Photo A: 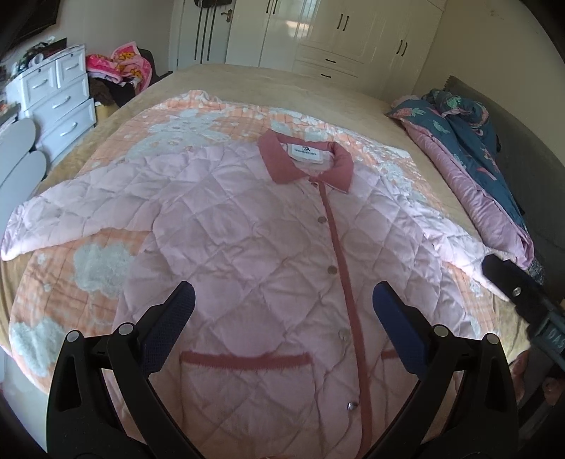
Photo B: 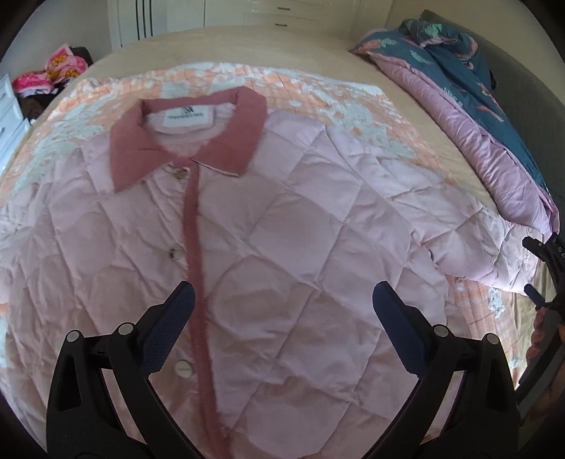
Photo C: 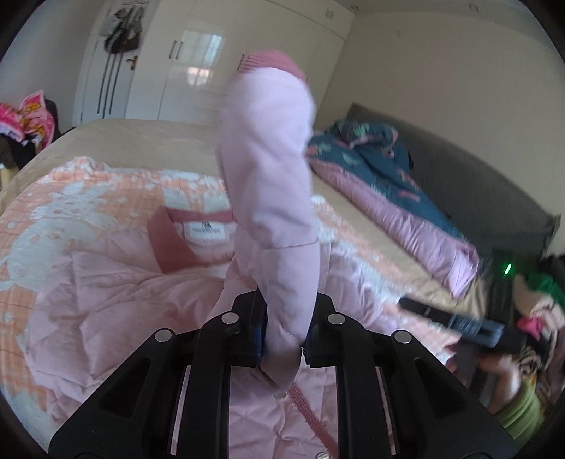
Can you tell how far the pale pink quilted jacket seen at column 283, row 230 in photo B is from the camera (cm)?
about 19.8 centimetres
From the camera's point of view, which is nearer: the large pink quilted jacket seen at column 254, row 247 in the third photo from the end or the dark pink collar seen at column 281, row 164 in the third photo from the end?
the large pink quilted jacket
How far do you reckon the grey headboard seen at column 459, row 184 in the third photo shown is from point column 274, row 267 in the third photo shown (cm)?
about 161.9 centimetres
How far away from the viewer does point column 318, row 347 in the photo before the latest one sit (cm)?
about 14.6 centimetres
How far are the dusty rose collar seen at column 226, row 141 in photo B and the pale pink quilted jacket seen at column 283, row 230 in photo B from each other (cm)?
about 12.8 centimetres
